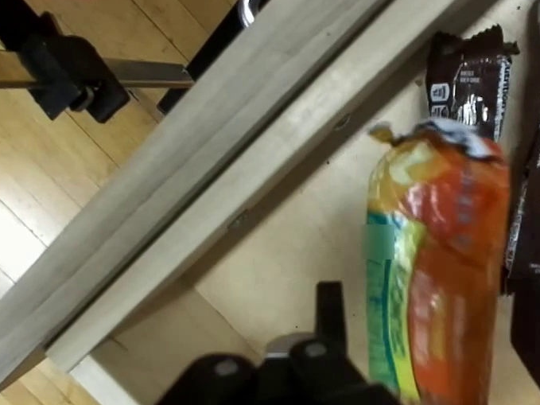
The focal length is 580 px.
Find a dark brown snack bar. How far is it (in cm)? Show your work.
Position in the image: (468, 62)
Opposite edges: (427, 68), (508, 86)
Span in the image = √((508 − 427)² + (86 − 68)²) = 83 px
Physical span ≈ 3.3 cm
Distance = focal length × physical span ÷ span in the image = 580 × 3.3 ÷ 83 = 23.1 cm
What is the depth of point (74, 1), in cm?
98.2
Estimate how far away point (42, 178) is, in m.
1.096
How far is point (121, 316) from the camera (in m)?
0.212
